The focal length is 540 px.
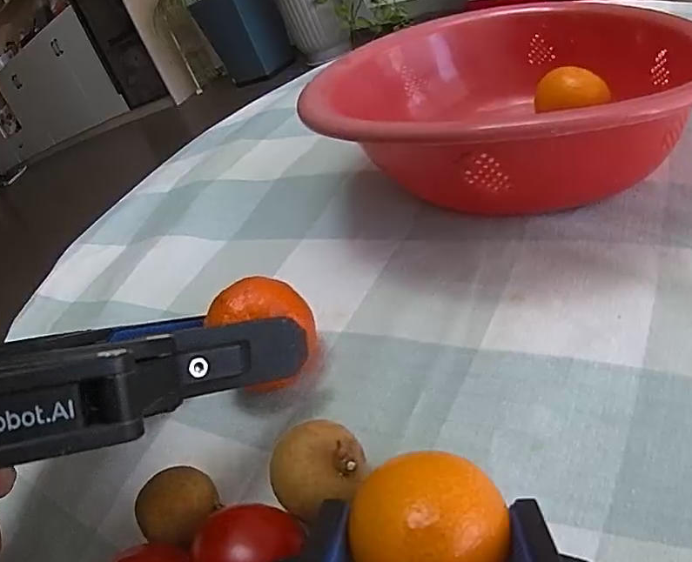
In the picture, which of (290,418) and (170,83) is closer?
(290,418)

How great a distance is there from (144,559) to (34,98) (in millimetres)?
4678

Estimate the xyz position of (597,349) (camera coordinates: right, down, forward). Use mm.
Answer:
(77, 19, 150)

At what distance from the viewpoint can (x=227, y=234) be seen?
0.295 meters

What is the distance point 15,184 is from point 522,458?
509.3 cm

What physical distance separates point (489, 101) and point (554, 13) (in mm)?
69

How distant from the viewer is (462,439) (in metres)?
0.144

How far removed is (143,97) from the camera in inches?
124.75

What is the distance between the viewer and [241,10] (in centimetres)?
229.3

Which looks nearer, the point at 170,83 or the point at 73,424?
the point at 73,424

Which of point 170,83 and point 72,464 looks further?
point 170,83

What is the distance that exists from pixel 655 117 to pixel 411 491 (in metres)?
0.130

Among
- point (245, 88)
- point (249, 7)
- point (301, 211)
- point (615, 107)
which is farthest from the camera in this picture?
point (245, 88)

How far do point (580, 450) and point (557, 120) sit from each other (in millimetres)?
95

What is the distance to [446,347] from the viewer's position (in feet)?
0.572

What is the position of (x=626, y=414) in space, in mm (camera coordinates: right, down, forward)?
(77, 35, 130)

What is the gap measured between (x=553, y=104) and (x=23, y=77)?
15.270ft

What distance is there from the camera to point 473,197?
7.75 inches

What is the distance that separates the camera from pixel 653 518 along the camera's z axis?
105 millimetres

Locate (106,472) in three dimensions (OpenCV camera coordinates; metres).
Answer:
(-0.099, 0.072, 0.190)

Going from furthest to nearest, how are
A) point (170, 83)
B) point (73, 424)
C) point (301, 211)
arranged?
point (170, 83), point (301, 211), point (73, 424)

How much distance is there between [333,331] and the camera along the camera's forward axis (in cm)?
20.2

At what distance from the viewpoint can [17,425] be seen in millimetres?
92
